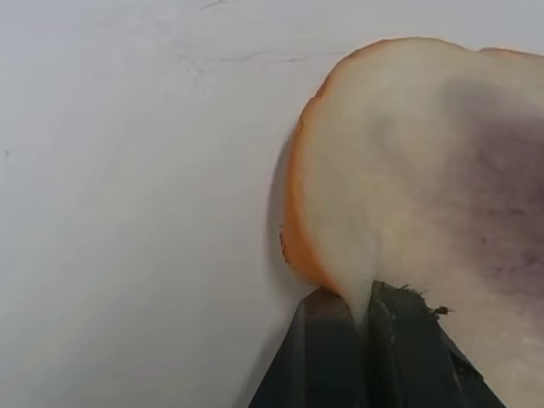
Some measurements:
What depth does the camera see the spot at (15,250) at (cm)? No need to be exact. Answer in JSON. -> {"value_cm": 11}
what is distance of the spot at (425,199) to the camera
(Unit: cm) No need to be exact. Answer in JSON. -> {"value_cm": 10}
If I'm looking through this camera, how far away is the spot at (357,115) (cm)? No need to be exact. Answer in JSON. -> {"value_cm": 12}
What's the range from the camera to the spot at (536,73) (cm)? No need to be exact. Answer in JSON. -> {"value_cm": 13}
